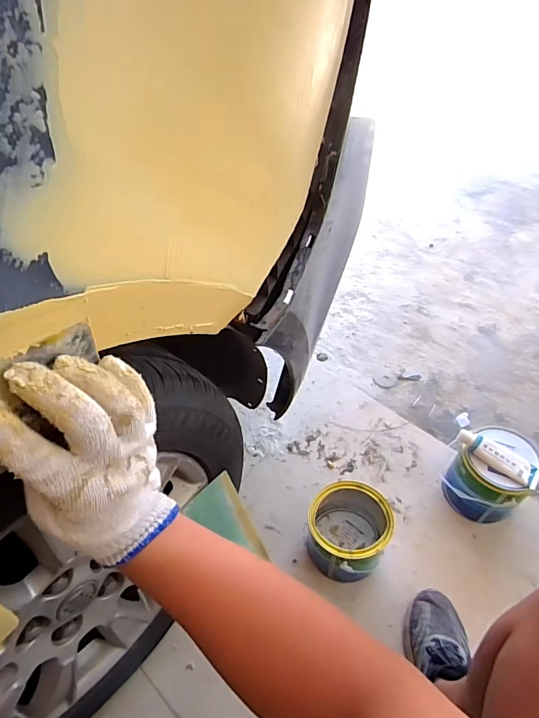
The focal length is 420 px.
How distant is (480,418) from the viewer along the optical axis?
1.074m

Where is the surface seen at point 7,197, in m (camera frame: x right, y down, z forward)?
(-0.145, -0.088, 0.243)

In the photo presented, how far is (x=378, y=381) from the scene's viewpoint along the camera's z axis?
1184 mm

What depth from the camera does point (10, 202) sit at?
244mm

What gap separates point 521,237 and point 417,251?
39.5 centimetres

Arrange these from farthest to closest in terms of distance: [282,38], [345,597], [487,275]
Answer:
[487,275]
[345,597]
[282,38]

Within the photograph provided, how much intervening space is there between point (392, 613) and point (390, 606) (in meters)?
0.013

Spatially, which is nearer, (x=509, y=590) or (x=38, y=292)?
(x=38, y=292)

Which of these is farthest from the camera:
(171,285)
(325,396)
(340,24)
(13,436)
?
(325,396)

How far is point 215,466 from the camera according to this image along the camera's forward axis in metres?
0.644

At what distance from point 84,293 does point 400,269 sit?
1368 millimetres

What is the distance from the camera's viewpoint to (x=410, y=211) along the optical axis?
1.760 m

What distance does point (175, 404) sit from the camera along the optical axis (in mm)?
489

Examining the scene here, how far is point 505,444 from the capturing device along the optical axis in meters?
0.856

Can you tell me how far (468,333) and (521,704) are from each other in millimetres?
1066

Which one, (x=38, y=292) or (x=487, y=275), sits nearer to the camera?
(x=38, y=292)

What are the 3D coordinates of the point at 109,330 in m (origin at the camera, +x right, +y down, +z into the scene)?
(-0.117, -0.019, 0.312)

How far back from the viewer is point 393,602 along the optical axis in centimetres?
78.9

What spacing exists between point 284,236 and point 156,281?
0.757ft

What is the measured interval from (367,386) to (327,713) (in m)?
0.954

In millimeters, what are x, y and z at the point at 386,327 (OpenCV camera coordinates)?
(363, -87, 1329)

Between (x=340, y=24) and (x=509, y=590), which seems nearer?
(x=340, y=24)

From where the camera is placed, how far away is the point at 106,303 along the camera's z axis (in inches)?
11.84
